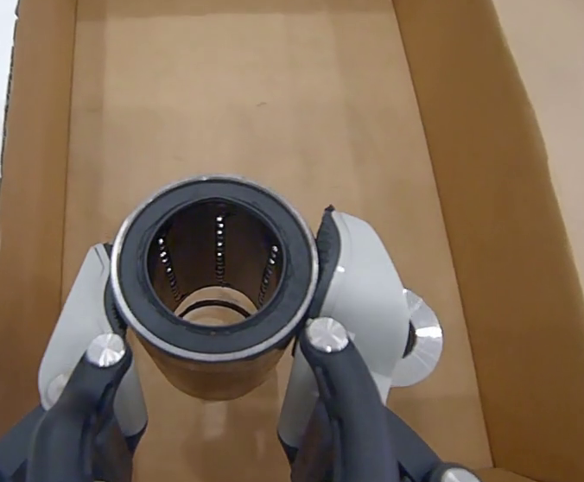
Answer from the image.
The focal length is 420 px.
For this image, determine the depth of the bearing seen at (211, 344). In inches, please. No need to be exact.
4

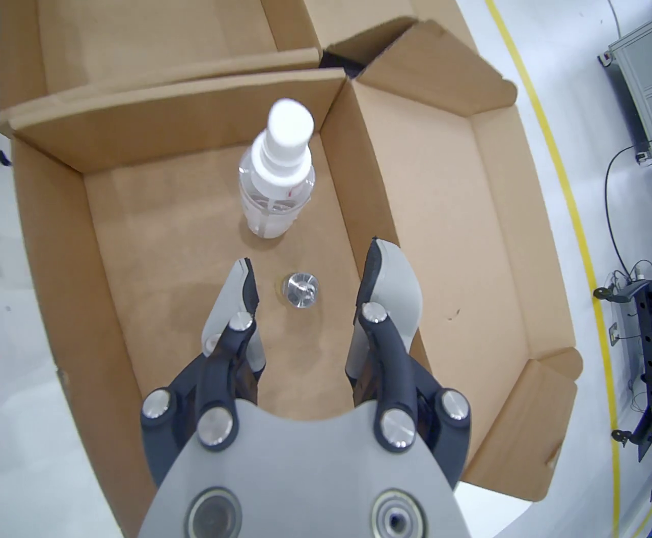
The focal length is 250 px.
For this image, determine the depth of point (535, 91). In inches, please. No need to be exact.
49

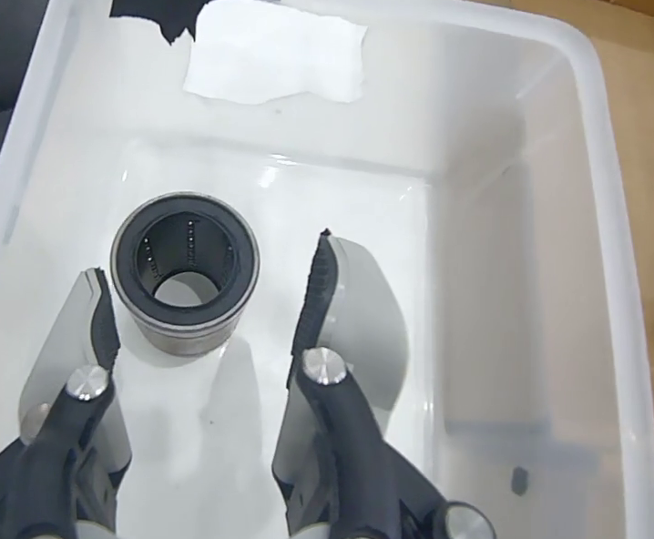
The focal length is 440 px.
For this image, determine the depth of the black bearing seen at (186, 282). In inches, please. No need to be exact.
8

